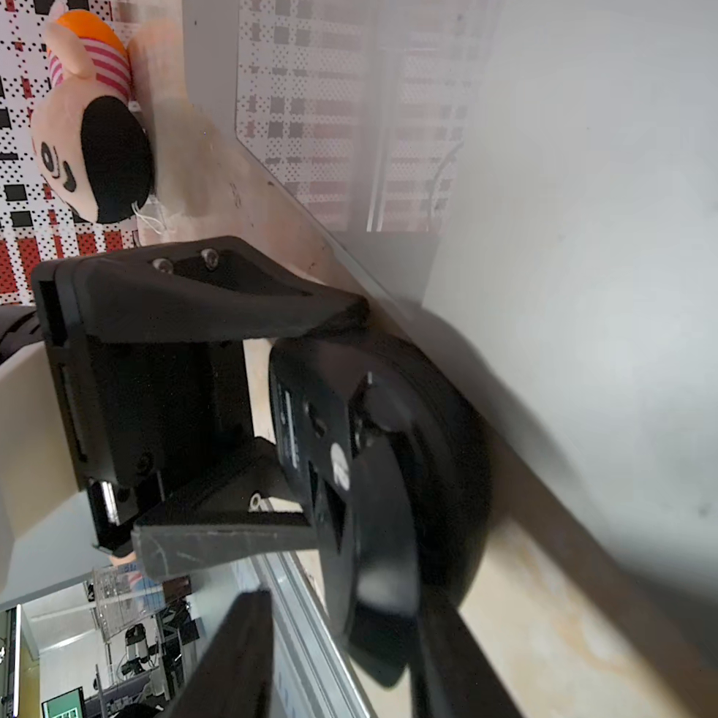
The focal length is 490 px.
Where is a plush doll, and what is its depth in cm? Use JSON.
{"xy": [92, 149], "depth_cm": 41.0}
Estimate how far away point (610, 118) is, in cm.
6.2
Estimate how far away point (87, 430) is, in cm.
16.4
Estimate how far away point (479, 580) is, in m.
0.121
